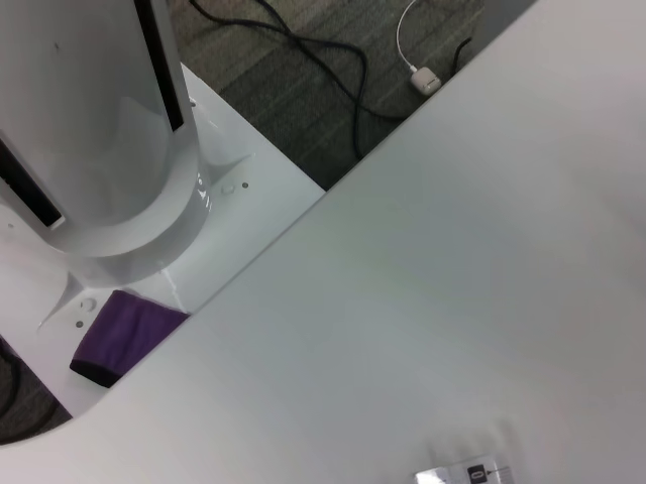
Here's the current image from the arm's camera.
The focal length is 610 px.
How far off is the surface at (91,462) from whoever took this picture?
192 mm
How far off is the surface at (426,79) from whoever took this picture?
1151 mm
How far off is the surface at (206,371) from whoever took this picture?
204 mm
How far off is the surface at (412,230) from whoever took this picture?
229 mm
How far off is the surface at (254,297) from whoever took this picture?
214 mm
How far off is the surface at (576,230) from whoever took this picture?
234 mm
